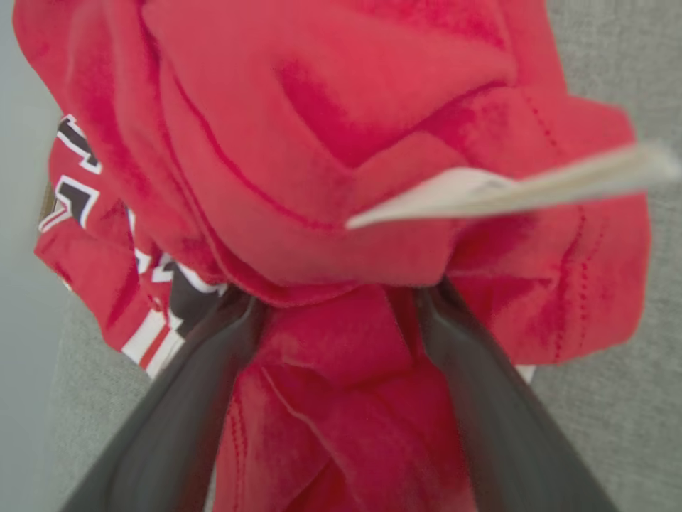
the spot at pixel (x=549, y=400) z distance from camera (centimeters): 9.5
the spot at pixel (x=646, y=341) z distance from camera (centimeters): 9.1
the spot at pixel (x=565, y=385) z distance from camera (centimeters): 9.5
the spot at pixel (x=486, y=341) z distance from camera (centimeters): 7.6
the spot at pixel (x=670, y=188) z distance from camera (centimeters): 9.2
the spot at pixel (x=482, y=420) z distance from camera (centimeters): 6.6
